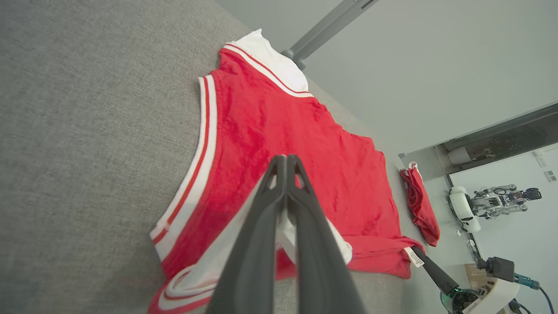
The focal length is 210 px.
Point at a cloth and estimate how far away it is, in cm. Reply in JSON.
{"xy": [425, 220], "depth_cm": 48.5}
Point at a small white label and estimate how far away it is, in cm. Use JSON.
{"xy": [413, 254], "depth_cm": 36.6}
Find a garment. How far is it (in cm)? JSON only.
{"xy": [266, 120], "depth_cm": 24.4}
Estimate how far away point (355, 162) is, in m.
0.37
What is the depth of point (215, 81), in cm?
20.6
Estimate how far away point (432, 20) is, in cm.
60.7
